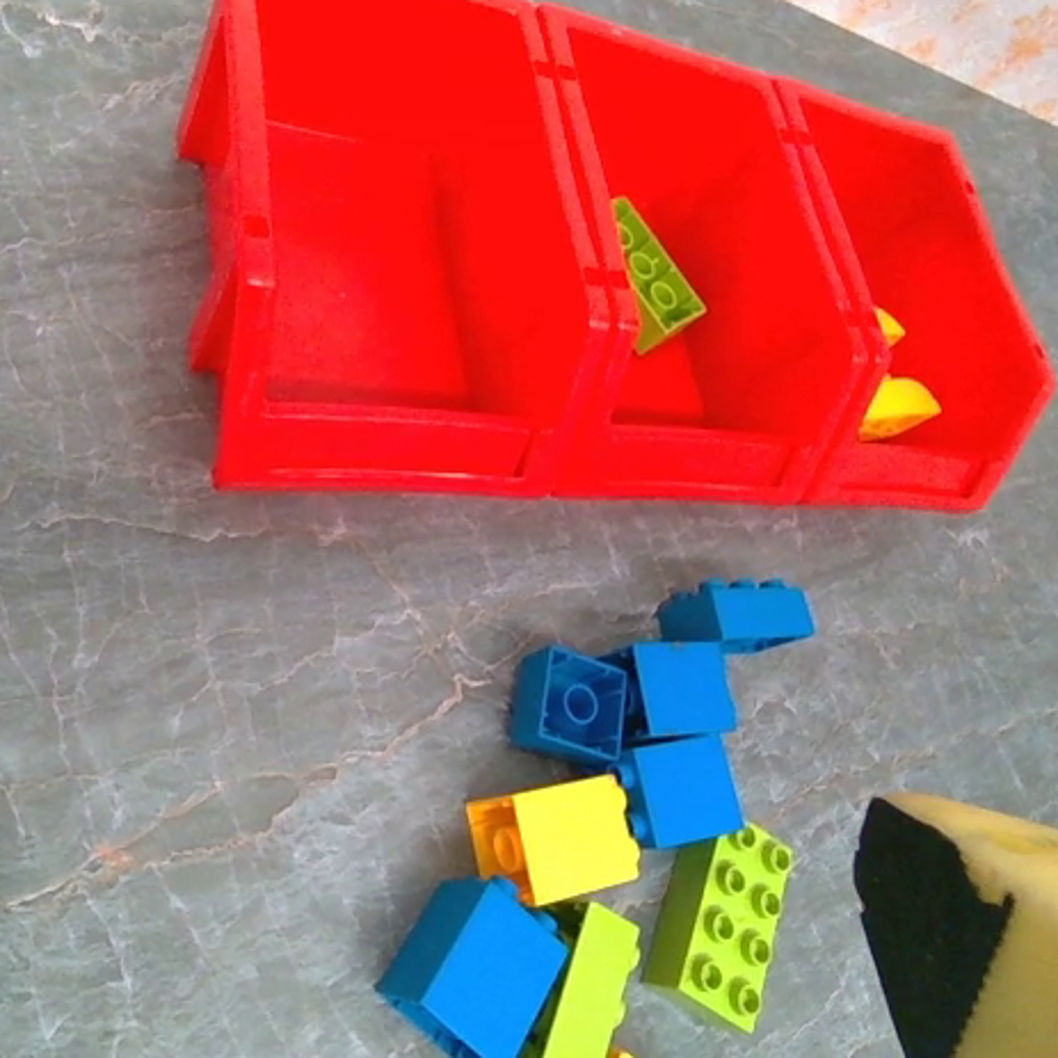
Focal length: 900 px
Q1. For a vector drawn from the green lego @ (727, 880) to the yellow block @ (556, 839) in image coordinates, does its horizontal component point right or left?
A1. Left

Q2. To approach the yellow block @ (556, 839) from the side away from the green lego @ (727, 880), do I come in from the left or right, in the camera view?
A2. Left

